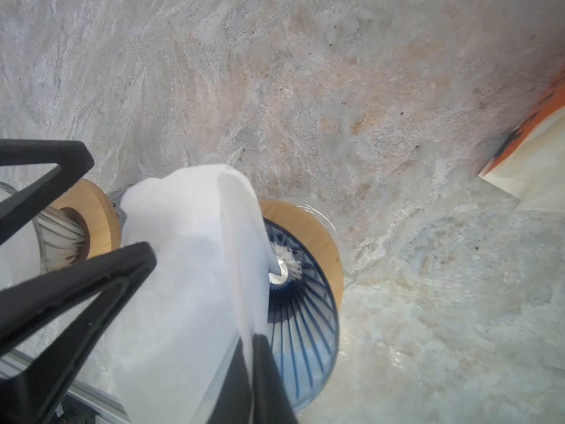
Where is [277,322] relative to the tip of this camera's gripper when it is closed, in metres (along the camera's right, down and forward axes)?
(0.009, 0.018, 0.065)

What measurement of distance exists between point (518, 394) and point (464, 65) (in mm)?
285

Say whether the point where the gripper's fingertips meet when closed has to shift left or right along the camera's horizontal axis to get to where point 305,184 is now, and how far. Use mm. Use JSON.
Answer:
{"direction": "right", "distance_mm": 37}

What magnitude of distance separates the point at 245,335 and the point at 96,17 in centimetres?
47.4

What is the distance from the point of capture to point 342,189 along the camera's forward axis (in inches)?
10.55

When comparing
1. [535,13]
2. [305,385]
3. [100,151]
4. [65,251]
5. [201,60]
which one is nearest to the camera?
[305,385]

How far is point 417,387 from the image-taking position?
0.27 m

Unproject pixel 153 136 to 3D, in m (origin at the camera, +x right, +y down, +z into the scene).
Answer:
(-0.184, -0.100, 0.316)

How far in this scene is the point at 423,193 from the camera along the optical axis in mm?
252

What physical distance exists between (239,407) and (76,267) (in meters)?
0.06

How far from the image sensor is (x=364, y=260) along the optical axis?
26.9 cm

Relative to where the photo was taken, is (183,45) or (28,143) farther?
(183,45)

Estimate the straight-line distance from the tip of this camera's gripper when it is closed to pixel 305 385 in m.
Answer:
0.04

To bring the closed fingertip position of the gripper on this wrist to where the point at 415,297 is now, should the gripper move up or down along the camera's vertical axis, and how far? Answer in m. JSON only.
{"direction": "down", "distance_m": 0.031}

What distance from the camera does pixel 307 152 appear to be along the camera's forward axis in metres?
0.27

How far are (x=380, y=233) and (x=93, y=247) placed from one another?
29.5cm

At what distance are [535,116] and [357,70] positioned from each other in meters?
0.14

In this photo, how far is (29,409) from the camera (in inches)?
2.74

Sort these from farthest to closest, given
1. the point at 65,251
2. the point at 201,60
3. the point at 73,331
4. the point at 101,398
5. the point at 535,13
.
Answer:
the point at 101,398 → the point at 201,60 → the point at 535,13 → the point at 65,251 → the point at 73,331

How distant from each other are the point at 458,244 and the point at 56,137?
1.904 ft

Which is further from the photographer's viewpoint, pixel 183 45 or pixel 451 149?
pixel 183 45

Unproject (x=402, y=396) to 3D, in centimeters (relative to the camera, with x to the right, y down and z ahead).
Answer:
(12.5, 18.4, 27.2)

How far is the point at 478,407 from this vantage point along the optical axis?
10.13 inches

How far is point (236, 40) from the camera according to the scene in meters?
0.28

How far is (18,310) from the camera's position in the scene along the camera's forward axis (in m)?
0.06

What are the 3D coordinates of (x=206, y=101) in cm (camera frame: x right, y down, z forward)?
(-9.9, -13.2, 29.4)

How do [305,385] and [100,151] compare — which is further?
[100,151]
